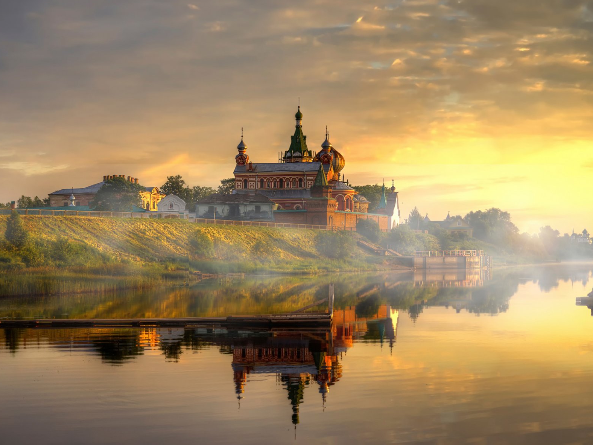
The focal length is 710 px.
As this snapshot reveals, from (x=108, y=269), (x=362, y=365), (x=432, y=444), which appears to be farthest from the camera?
(x=108, y=269)

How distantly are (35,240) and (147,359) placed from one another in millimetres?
47067

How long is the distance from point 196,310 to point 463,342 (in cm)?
1635

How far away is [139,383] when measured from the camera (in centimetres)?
2162

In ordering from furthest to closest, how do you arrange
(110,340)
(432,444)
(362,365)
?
(110,340) > (362,365) > (432,444)

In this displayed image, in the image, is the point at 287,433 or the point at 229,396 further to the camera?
the point at 229,396

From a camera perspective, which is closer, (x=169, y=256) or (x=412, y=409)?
(x=412, y=409)

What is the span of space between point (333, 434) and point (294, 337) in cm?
1385

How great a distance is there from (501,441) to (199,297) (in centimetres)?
3382

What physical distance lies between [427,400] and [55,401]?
10318mm

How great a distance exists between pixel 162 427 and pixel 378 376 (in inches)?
334

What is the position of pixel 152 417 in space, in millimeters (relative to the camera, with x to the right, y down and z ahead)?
(-3630, 4923, 17864)

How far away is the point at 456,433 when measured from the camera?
17.0 m

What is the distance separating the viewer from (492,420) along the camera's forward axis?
18.0 meters

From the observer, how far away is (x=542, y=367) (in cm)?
2513

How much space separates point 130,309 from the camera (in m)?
40.4

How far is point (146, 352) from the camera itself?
88.2 feet

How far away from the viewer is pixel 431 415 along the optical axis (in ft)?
60.5

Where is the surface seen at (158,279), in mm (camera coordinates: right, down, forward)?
(-11608, 4824, 59459)

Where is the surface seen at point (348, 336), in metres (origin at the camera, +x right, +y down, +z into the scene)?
(2.35, 5.10, 31.71)

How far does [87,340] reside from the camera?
29437 mm

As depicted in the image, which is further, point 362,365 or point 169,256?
point 169,256

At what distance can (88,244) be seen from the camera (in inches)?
2942
